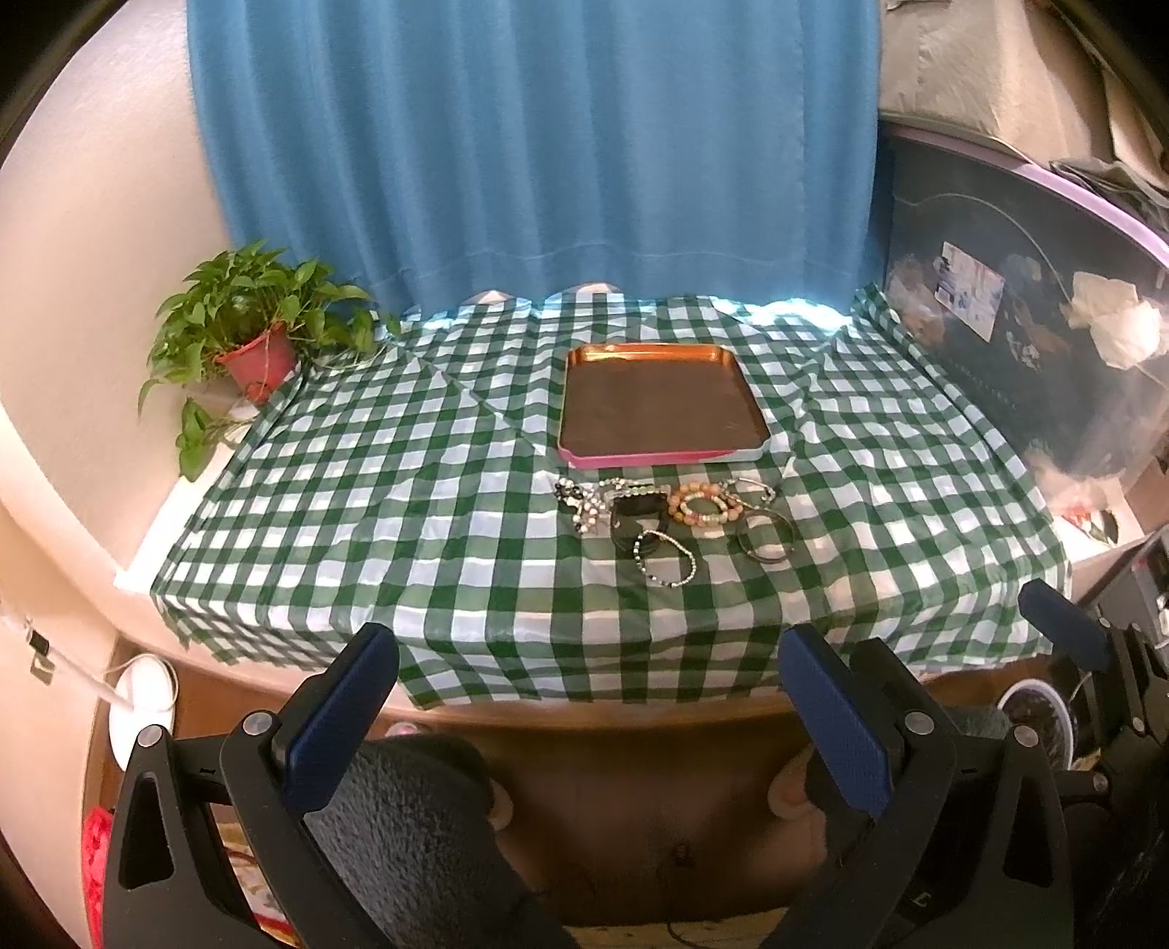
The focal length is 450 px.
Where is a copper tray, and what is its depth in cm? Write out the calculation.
Pixel: (639, 403)
Opposite edges: (562, 406), (755, 402)
Apparent size = √((755 - 562)² + (406 - 402)²) = 193 px
Actual size ≈ 26.3 cm
Depth = focal length · actual size / apparent size = 450 · 26.3 / 193 = 61.3 cm
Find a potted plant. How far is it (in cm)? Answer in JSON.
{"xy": [249, 314], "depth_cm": 55.3}
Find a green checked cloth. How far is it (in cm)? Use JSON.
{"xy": [387, 492], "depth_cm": 50.4}
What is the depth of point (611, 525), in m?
0.45
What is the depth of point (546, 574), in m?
0.42
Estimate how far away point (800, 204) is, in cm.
59.2
